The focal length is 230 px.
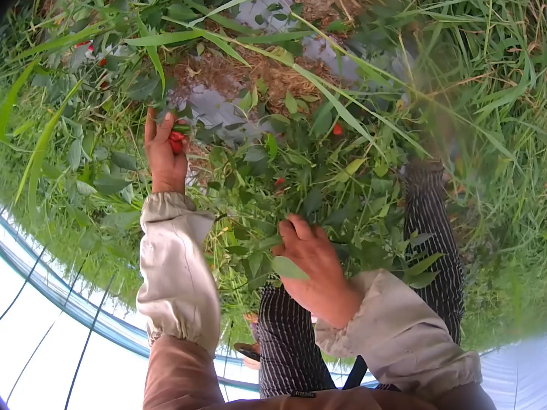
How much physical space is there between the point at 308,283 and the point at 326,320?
0.054m

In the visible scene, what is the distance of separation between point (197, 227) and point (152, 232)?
79 millimetres

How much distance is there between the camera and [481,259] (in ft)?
1.771

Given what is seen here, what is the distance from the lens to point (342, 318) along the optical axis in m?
0.240

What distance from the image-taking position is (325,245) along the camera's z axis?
297mm

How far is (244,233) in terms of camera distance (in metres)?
0.404

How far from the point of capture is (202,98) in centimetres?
55.6

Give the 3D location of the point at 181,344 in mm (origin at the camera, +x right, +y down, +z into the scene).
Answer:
(-116, 168, 220)

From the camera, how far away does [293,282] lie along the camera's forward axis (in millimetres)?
277

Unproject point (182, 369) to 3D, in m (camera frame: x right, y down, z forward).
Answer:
(-0.102, 0.176, 0.182)

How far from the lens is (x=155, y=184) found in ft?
1.143

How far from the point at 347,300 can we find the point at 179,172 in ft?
1.088

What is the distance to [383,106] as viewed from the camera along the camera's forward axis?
41.4cm

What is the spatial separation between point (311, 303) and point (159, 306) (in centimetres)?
20.8

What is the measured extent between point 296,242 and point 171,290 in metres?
0.197

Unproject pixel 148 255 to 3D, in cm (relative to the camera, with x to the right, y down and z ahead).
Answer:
(-19.9, 7.8, 31.2)

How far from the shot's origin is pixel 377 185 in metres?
0.316
